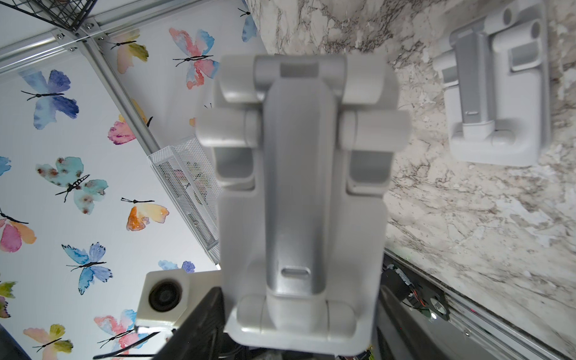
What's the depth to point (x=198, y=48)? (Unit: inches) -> 23.1
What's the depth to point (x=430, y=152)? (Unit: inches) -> 10.2
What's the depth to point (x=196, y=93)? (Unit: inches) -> 23.7
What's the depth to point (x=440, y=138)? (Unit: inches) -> 9.4
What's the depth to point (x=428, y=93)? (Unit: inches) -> 8.9
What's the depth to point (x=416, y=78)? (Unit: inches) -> 9.1
